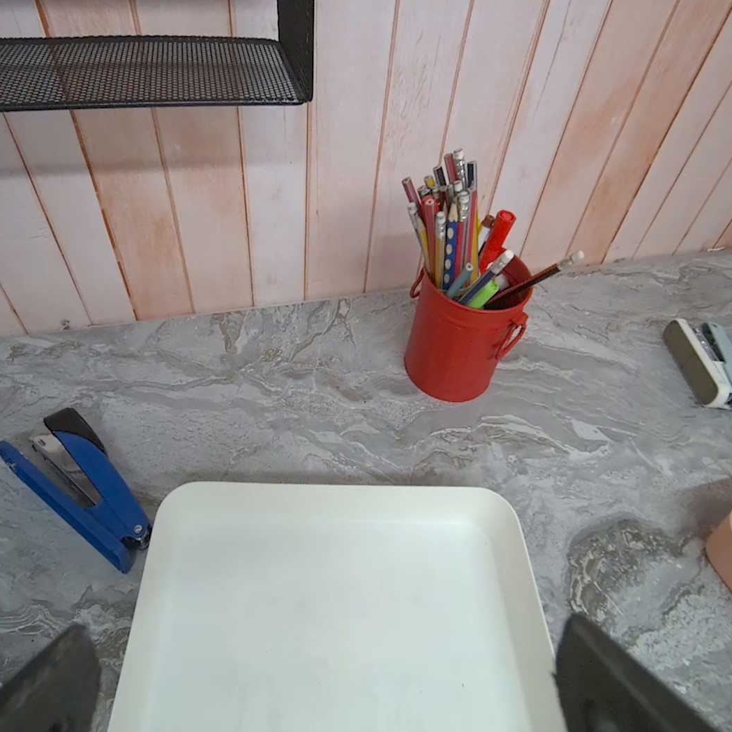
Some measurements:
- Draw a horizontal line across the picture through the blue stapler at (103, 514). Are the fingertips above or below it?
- below
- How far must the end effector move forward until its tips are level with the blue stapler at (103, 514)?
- 20.6 centimetres
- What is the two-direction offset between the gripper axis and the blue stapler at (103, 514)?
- 16.6 centimetres left and 15.9 centimetres down
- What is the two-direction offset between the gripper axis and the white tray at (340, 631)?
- 1.0 centimetres right and 21.0 centimetres down
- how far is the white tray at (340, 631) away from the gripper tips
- 26.0 centimetres
